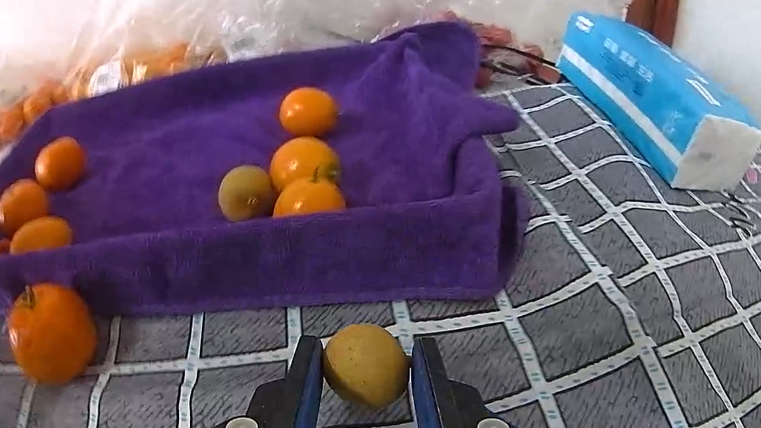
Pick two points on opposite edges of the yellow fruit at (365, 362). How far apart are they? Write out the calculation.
Real span: about 2.3 cm
Edge pixels: (359, 405), (371, 324)
Span in the image = sqrt((371 - 359)^2 + (405 - 324)^2) = 82 px
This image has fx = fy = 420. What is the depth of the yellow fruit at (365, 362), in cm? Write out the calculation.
Depth = focal length * real span / span in the image = 420 * 2.3 / 82 = 11.8 cm
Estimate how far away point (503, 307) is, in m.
0.160
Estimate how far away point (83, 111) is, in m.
0.287
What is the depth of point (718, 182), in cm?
20.0
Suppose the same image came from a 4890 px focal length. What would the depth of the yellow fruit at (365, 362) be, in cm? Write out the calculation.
Depth = focal length * real span / span in the image = 4890 * 2.3 / 82 = 137.2 cm
